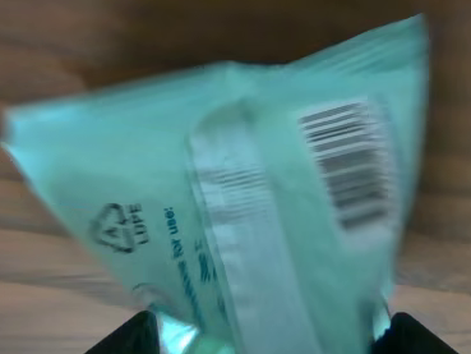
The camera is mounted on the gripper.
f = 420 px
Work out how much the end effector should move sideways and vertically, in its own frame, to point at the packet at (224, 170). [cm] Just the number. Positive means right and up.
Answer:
-0.9, 3.7
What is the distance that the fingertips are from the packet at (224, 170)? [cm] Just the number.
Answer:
3.9
